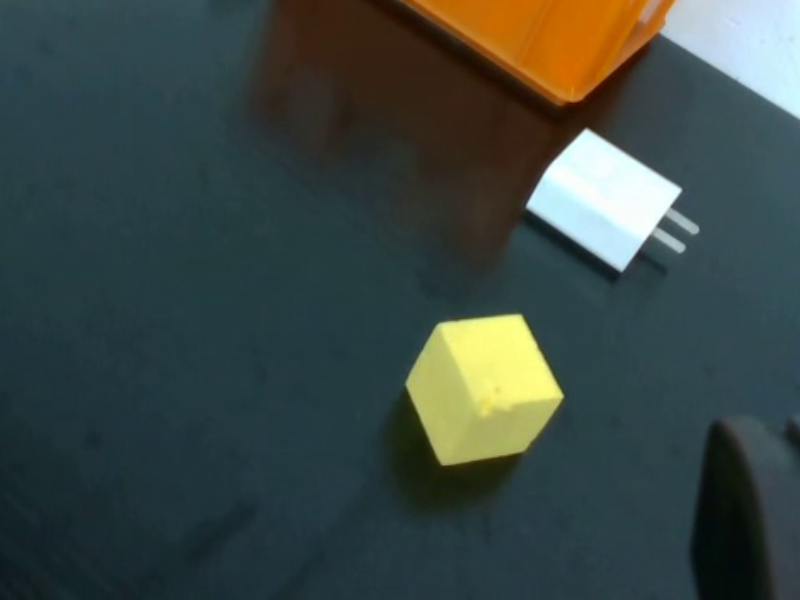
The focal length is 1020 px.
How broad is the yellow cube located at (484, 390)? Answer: 49 millimetres
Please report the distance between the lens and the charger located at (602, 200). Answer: 436 millimetres
